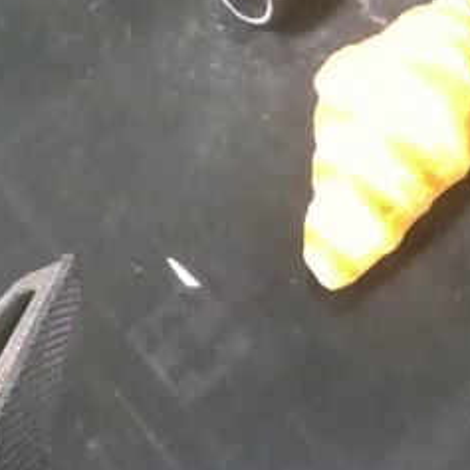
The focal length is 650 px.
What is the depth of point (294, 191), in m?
0.325
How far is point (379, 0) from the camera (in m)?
0.342
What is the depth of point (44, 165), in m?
0.360
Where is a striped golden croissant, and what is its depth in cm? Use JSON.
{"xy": [407, 112], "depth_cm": 27.6}
